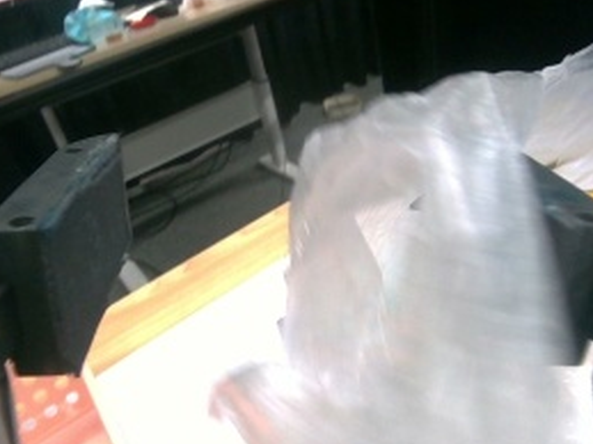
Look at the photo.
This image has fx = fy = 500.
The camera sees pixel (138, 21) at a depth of 1.25 m.
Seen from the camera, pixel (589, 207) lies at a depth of 0.09 m.
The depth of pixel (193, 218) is 1.85 m.
